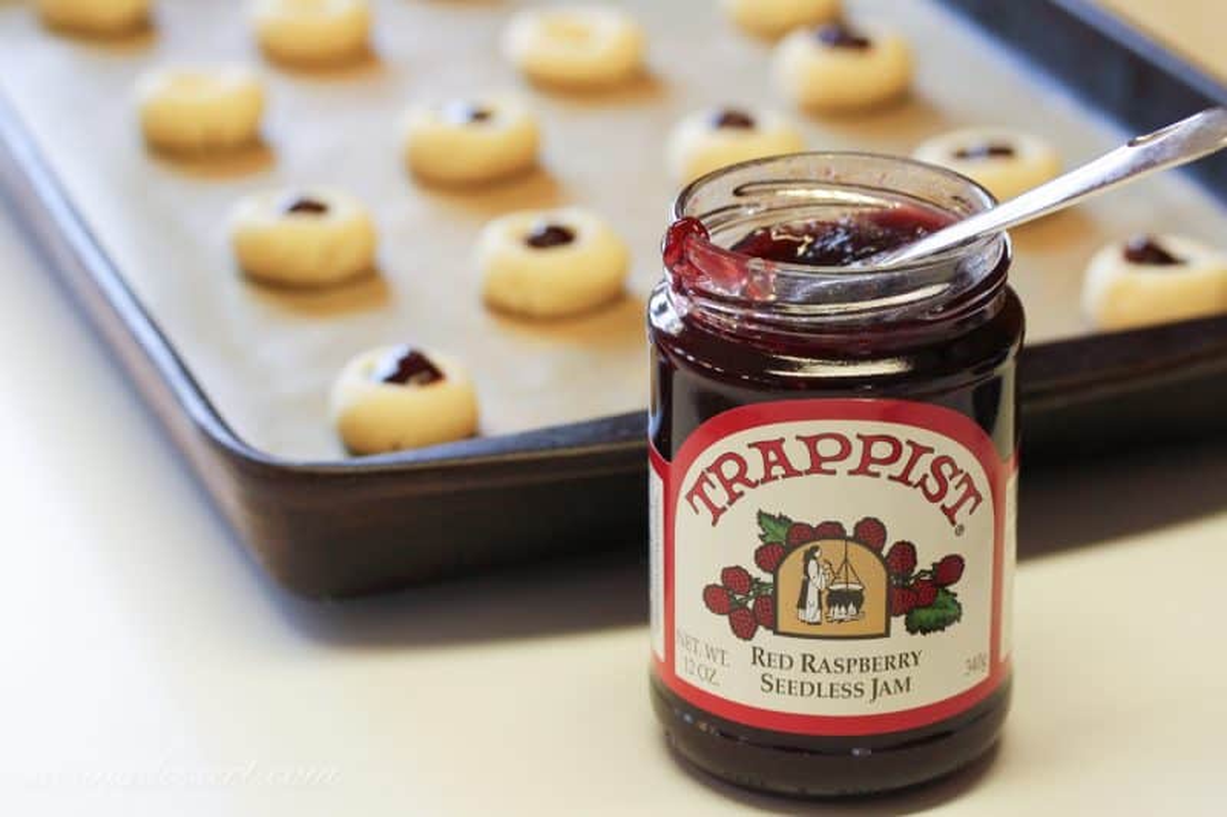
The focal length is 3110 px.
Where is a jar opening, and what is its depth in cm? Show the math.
Location: (824, 203)
Endpoints: (667, 242), (1008, 239)
Size in the image = sqrt((1008 - 667)^2 + (242 - 239)^2) = 341 px
Actual size ≈ 6.3 cm
Distance from the camera = focal length * actual size / size in the image = 3110 * 6.3 / 341 = 57.5 cm
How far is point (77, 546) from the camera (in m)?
0.731
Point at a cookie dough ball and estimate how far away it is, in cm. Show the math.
Location: (551, 262)
Endpoints: (479, 264), (629, 261)
Size in the image = sqrt((629 - 479)^2 + (264 - 261)^2) = 150 px
Actual size ≈ 4.1 cm
Distance from the camera = focal length * actual size / size in the image = 3110 * 4.1 / 150 = 85.0 cm
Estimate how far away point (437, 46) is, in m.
1.032
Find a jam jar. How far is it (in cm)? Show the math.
Location: (833, 475)
Endpoints: (828, 154), (833, 793)
Size in the image = sqrt((833 - 828)^2 + (793 - 154)^2) = 639 px
Actual size ≈ 11.9 cm
Distance from the camera = focal length * actual size / size in the image = 3110 * 11.9 / 639 = 57.9 cm
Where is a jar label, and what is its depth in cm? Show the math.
Location: (832, 566)
Endpoints: (654, 581), (1013, 551)
Size in the image = sqrt((1013 - 654)^2 + (581 - 551)^2) = 360 px
Actual size ≈ 6.7 cm
Distance from the camera = focal length * actual size / size in the image = 3110 * 6.7 / 360 = 57.9 cm
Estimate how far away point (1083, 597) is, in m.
0.688
